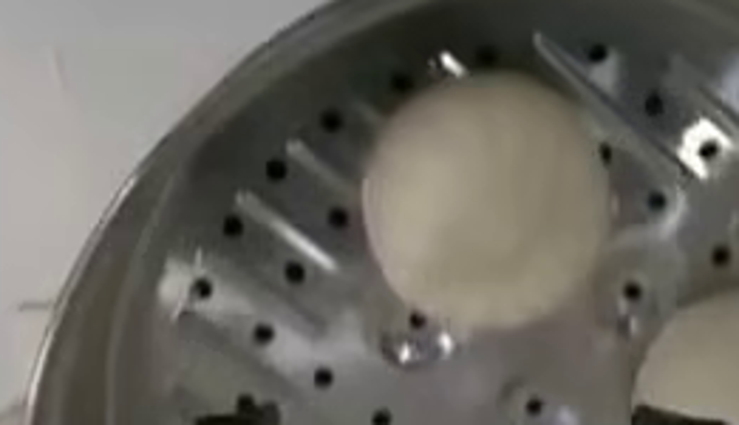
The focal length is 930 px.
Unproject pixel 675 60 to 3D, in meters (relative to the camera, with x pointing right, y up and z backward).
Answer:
(0.098, 0.048, -0.291)

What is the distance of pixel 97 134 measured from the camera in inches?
17.13

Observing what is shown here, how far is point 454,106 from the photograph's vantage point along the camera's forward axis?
0.27 m

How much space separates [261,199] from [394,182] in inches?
2.08

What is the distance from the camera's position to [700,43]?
11.29 inches

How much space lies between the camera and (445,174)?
10.13 inches

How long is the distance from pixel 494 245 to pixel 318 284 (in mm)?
70

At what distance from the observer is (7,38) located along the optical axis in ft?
1.39

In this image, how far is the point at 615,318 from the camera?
31.0 cm

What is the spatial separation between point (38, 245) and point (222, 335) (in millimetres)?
176

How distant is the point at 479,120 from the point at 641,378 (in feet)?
0.37

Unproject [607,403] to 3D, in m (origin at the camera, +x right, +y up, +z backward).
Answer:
(0.083, -0.066, -0.317)

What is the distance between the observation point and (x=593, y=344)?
0.31 m

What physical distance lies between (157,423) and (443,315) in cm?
10.6

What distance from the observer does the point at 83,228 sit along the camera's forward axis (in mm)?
444

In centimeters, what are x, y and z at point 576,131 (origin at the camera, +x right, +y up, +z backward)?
(6.1, 2.4, -26.8)

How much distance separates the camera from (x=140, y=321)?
11.85 inches

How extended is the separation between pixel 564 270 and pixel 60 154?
0.866 ft
